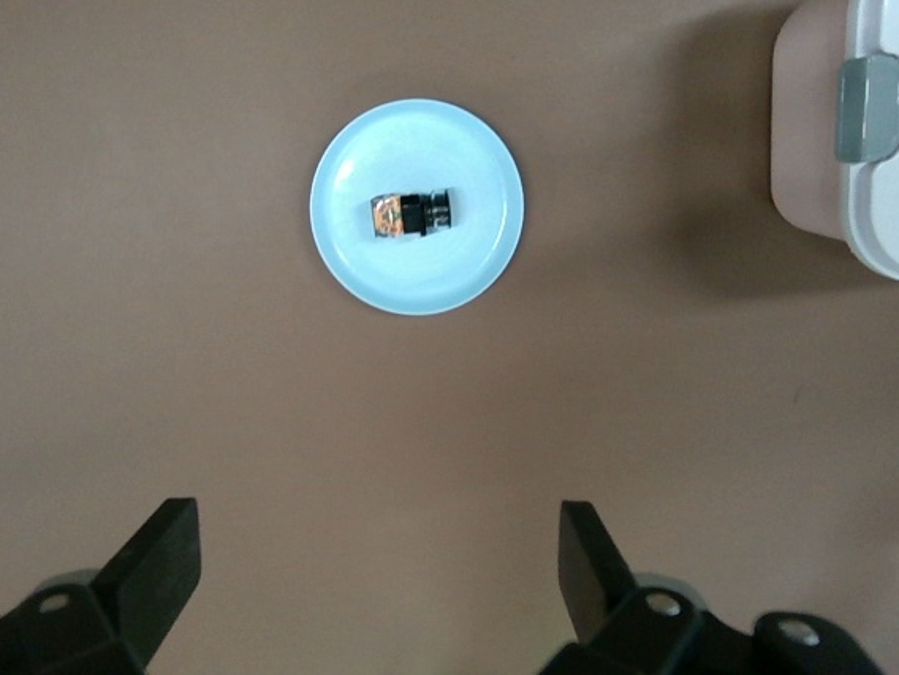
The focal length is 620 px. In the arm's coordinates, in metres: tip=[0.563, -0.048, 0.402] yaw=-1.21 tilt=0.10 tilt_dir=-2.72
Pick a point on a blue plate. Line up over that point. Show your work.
Blue plate: pixel (417, 273)
Going straight down, the gripper lands at: (403, 288)
Error right in the picture ≈ 0.013 m
Error up in the picture ≈ 0.013 m
Picture right, in the arm's axes = (cos(yaw), sin(yaw)) = (cos(-1.21), sin(-1.21)) = (0.353, -0.936)
Picture up, in the arm's axes = (-sin(yaw), cos(yaw)) = (0.936, 0.353)
Move = error right × picture right + error up × picture up = 0.013 × (0.353, -0.936) + 0.013 × (0.936, 0.353) = (0.017, -0.008) m
Target = tip + move = (0.563, -0.048) + (0.017, -0.008) = (0.580, -0.056) m
Length of the move = √(0.017² + (-0.008)²) = 0.019 m
Lined up already (within 0.02 m)? 0.019 < 0.02, so yes
